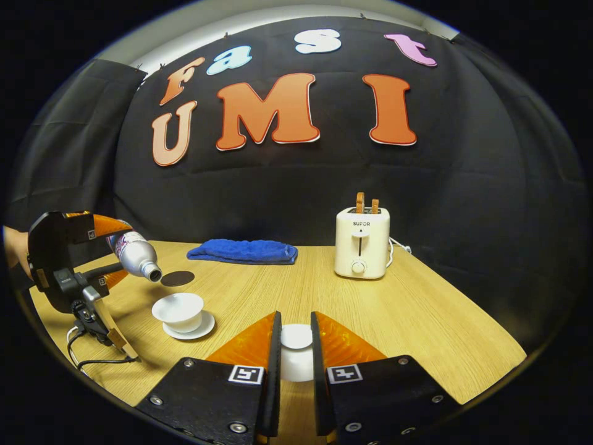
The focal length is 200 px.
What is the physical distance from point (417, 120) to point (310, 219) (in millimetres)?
480

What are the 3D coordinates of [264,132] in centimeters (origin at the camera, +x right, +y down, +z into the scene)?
(-8.6, -29.4, 52.7)

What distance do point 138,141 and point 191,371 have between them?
91.5 cm

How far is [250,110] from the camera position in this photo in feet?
1.69

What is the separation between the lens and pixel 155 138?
58.0 centimetres

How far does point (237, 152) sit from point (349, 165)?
0.32 meters

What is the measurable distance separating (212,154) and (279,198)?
270 mm

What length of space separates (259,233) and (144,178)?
54.5cm

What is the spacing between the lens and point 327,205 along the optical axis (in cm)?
56.4

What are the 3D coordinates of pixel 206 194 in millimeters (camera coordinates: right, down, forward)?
(-288, -110, 611)

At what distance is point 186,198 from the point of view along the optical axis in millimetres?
629

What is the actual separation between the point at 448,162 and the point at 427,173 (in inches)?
3.65

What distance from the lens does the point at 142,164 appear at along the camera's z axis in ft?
1.99

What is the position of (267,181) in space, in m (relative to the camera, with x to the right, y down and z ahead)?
(-0.080, -0.135, 0.570)

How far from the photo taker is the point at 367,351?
83 millimetres

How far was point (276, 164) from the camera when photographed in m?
0.55

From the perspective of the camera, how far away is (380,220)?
33.5cm

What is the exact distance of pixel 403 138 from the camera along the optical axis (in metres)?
0.47
